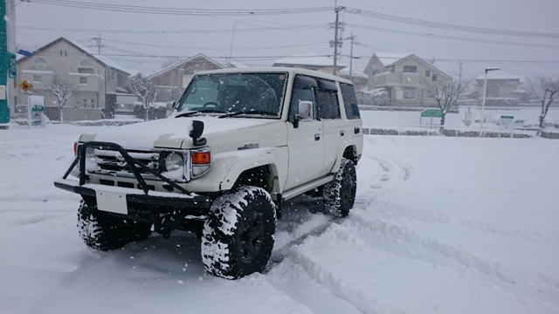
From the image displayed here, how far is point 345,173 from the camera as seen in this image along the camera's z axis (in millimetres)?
5961

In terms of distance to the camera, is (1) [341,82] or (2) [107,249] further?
(1) [341,82]

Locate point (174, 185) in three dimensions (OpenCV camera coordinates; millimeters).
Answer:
(-846, 228, 2992)

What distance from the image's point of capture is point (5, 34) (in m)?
7.89

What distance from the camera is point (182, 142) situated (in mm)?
3062

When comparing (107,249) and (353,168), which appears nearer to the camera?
(107,249)

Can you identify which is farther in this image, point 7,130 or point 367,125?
point 367,125

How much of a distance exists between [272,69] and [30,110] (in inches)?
900

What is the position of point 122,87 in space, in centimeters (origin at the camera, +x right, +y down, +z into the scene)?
(-2089, -925, 4959)

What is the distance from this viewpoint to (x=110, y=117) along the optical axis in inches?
1682

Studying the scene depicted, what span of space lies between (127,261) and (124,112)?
4461 cm

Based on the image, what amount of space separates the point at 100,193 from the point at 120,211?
0.83ft

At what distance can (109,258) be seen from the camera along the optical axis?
12.9 ft

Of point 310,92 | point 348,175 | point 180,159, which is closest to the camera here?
point 180,159

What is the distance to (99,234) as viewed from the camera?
3928 millimetres

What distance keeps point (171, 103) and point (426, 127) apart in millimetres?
29404

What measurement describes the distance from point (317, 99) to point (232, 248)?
2648mm

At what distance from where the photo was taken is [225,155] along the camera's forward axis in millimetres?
3316

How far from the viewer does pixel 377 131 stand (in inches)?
1094

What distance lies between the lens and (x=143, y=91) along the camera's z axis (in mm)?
37438

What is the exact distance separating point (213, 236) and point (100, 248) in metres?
1.59

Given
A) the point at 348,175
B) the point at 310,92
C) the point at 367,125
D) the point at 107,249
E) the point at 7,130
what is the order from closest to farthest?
the point at 107,249 < the point at 310,92 < the point at 348,175 < the point at 7,130 < the point at 367,125

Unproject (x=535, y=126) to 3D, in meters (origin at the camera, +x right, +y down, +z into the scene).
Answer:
(27.87, -3.37, 40.47)
